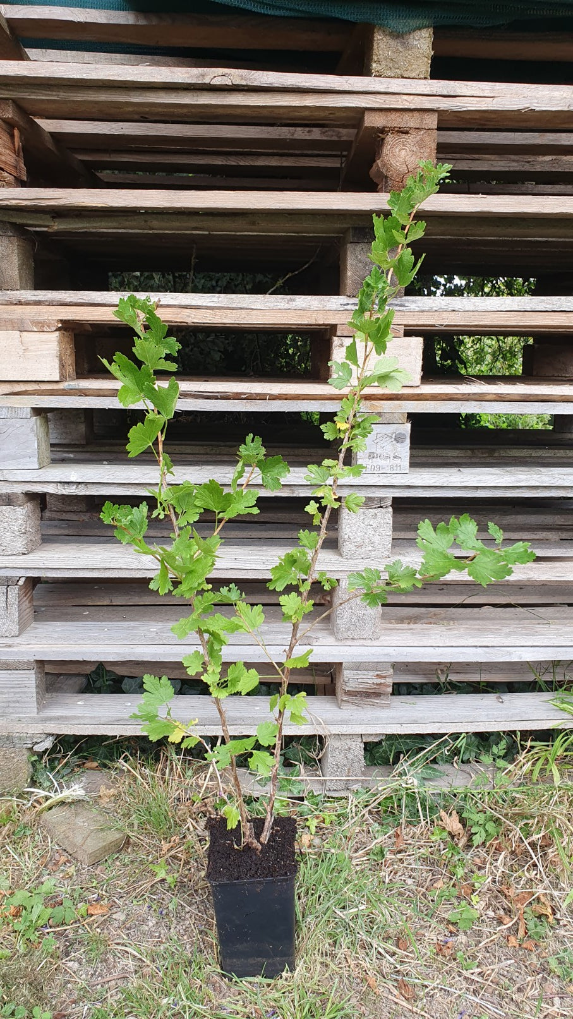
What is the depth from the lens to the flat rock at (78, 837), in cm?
264.5
